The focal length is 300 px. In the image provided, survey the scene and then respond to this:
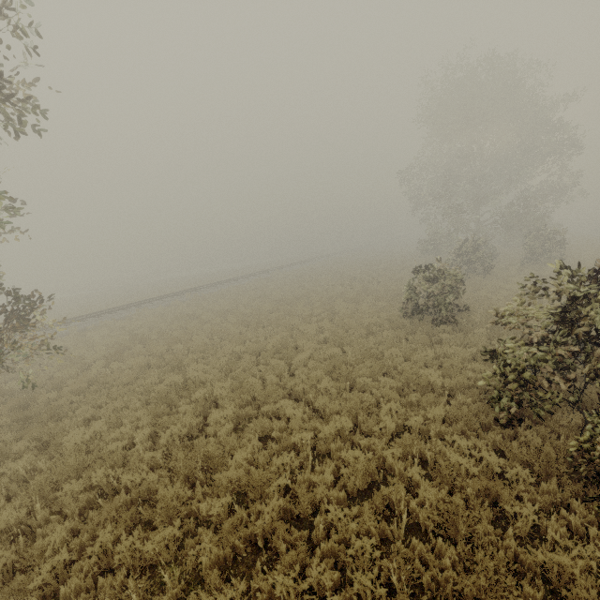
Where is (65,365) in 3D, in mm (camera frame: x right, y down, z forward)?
(-10837, 3007, 13844)

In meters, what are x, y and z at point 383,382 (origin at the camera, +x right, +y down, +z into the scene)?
(2.51, 2.48, 8.98)

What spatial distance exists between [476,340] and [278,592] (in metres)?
9.95

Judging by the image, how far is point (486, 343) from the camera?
10.9 metres

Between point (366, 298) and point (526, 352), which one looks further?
point (366, 298)

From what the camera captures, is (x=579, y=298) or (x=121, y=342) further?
(x=121, y=342)

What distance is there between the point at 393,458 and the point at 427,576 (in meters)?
2.05

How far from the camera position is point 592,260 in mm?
21828

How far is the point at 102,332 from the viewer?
19609 mm

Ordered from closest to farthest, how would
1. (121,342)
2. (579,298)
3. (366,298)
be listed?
1. (579,298)
2. (121,342)
3. (366,298)

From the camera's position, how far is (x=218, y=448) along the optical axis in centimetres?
744

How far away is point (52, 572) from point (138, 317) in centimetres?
2095

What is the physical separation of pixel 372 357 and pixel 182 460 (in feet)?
21.9

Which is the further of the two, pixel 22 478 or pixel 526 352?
pixel 22 478

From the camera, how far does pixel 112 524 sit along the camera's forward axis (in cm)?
512

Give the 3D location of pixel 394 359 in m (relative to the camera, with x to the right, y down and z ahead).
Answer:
(3.25, 2.06, 10.36)

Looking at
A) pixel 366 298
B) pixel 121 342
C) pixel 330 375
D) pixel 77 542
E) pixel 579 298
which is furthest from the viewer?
pixel 366 298

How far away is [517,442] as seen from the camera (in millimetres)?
5984

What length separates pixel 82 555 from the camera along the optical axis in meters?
5.22

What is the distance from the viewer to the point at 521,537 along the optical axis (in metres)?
4.59

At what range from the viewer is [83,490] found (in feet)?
21.3
